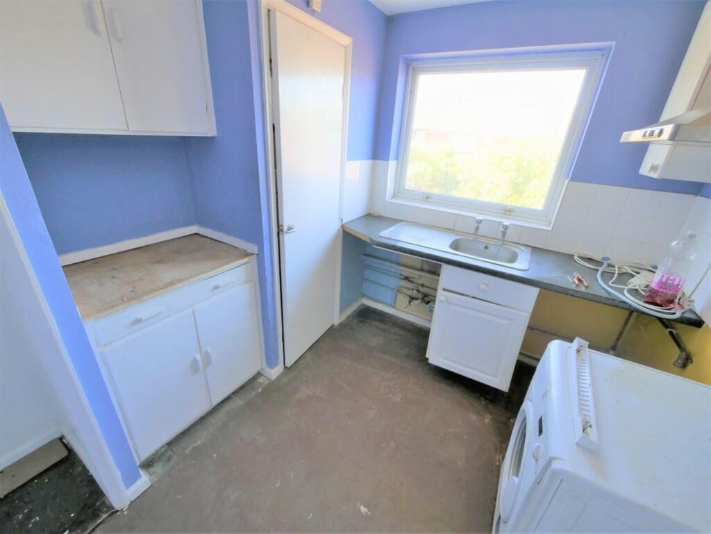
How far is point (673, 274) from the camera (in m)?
1.23
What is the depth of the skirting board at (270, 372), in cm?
197.7
